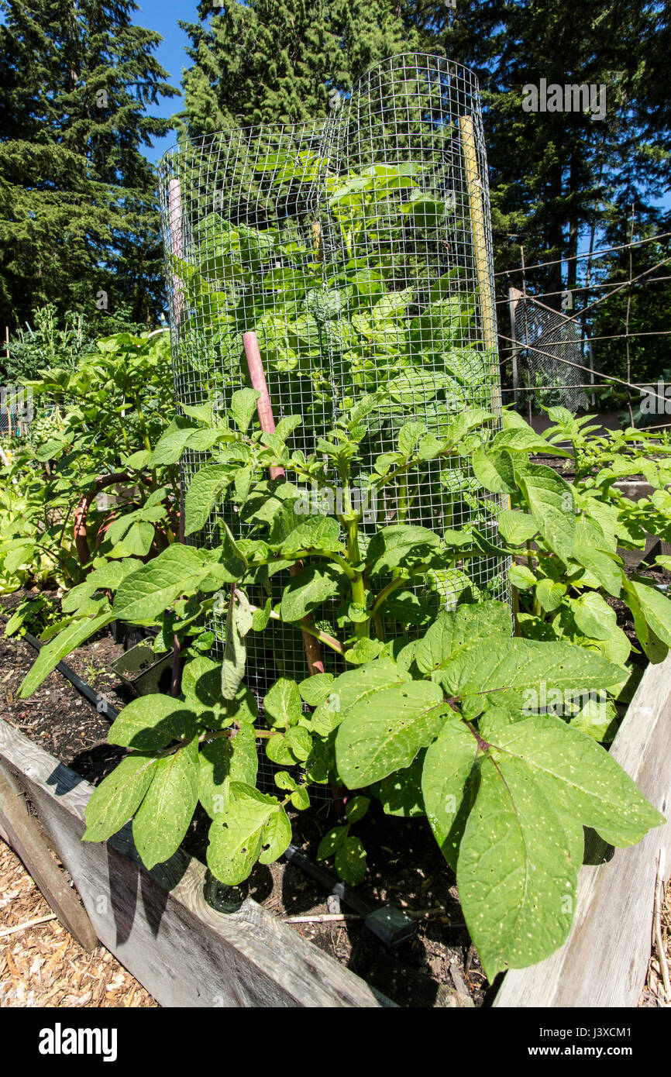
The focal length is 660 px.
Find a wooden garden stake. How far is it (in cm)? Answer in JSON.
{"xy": [177, 304], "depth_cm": 110.9}
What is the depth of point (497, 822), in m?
0.466
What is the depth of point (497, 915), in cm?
44.5
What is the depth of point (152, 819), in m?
0.621
